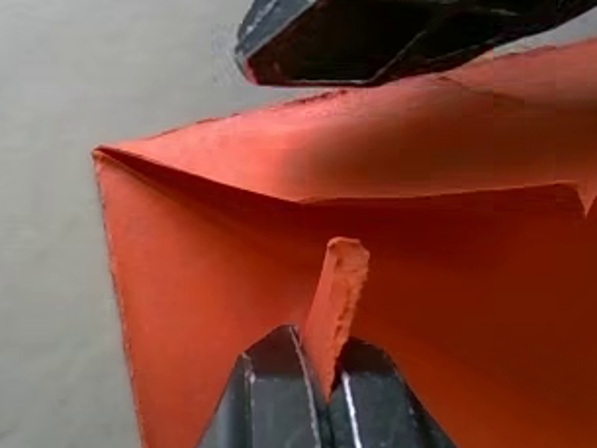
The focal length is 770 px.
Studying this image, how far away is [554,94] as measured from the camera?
0.134 m

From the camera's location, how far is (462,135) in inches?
5.00

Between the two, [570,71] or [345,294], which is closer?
[345,294]

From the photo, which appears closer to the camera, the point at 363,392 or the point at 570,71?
the point at 363,392

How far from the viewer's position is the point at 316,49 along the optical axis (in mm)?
109

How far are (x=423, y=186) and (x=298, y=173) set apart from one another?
0.019 metres

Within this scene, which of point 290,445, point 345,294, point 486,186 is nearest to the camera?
point 290,445

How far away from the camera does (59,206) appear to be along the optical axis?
12.5cm

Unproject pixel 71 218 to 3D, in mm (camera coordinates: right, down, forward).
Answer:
(-37, -1, 124)

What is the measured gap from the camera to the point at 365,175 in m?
0.121

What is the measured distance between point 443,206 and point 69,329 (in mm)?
59

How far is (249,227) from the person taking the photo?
0.119 metres

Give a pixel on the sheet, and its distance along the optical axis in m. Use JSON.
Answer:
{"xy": [341, 278], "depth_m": 0.099}

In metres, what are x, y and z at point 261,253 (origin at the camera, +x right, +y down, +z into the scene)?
(-0.006, 0.004, 0.116)

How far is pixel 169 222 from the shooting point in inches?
4.72

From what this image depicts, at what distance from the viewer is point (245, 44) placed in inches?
4.31
